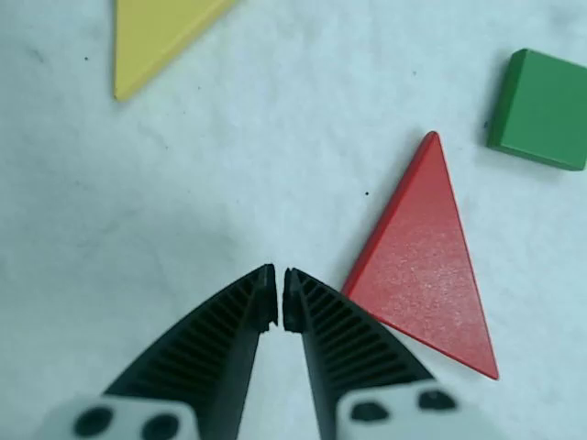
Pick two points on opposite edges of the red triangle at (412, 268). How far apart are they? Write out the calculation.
Actual span ≈ 4.5 cm
Edges: (343, 286), (469, 254)
Span in the image = sqrt((469 - 343)^2 + (286 - 254)^2) = 130 px
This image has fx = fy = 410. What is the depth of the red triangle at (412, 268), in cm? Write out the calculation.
Depth = focal length * actual span / span in the image = 410 * 4.5 / 130 = 14.2 cm
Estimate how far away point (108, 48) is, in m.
0.136
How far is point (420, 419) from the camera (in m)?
0.070
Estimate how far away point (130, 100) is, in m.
0.138
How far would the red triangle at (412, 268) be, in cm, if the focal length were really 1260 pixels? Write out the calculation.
Depth = focal length * actual span / span in the image = 1260 * 4.5 / 130 = 43.6 cm
